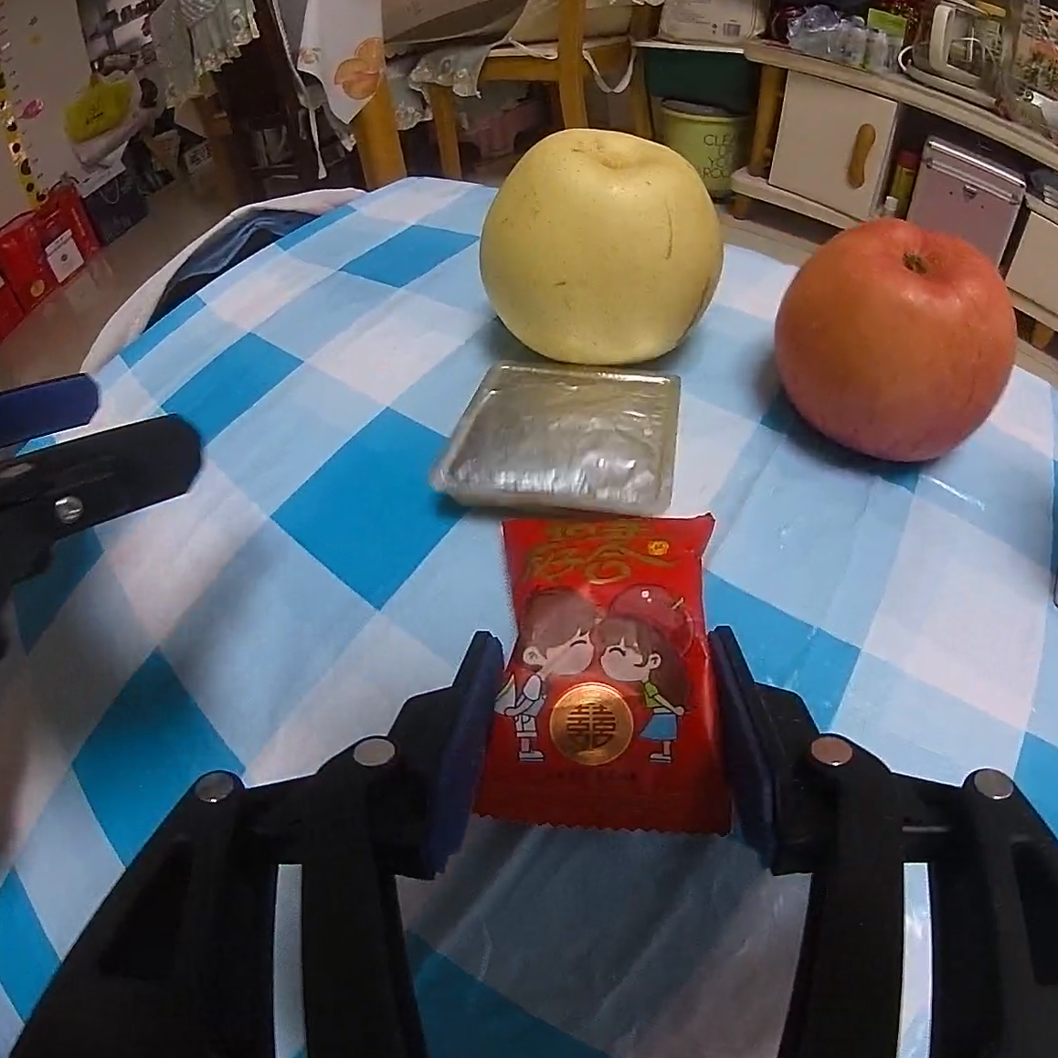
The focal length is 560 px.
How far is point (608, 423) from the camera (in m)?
0.15
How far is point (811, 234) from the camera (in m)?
1.13
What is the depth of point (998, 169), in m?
0.71
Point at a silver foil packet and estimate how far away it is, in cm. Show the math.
Pixel: (562, 451)
Endpoints: (453, 430), (676, 447)
Apparent size = √((676 - 453)² + (447 - 430)²) = 224 px
Real size ≈ 6.1 cm
Distance from the camera = focal length · real size / apparent size = 560 · 6.1 / 224 = 15.2 cm
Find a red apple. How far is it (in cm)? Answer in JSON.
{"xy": [895, 337], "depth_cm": 12.5}
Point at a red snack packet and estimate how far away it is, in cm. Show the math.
Pixel: (603, 675)
Endpoints: (505, 675), (714, 675)
Apparent size = 714 - 505 = 209 px
Real size ≈ 4.1 cm
Distance from the camera = focal length · real size / apparent size = 560 · 4.1 / 209 = 11.0 cm
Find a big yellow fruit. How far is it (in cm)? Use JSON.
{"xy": [603, 246], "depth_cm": 14.2}
